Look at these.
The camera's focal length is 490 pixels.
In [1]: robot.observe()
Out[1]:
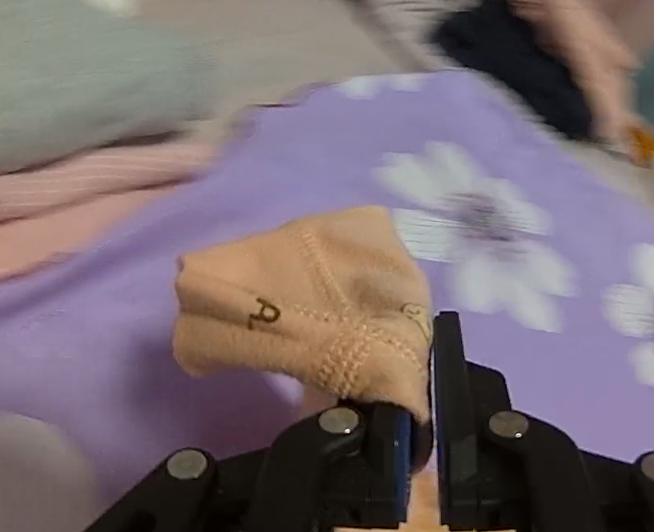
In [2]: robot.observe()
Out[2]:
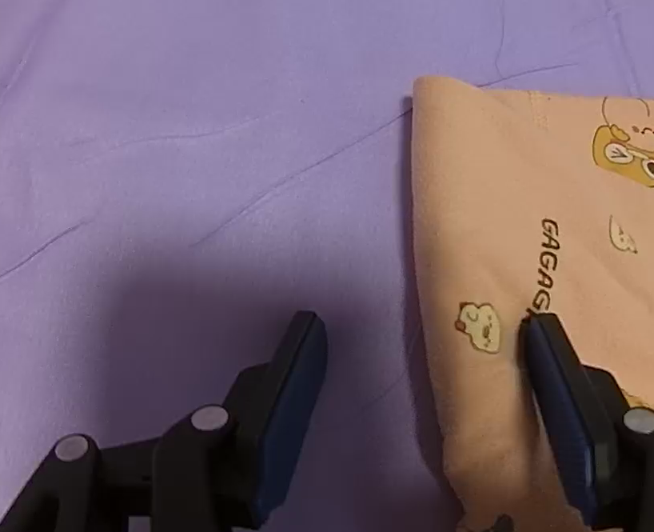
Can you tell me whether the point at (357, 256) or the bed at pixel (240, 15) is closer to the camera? point at (357, 256)
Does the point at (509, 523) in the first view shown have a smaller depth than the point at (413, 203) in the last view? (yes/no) yes
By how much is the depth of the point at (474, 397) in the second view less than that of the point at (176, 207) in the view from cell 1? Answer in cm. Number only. 17.2
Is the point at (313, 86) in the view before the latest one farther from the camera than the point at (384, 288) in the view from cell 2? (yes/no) yes
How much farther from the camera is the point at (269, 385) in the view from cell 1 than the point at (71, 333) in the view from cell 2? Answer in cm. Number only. 14.4
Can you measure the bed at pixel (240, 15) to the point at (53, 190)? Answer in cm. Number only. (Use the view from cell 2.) 8.5
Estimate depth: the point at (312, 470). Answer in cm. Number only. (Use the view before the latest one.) 7.3
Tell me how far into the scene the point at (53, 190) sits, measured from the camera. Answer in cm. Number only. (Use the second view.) 12.6
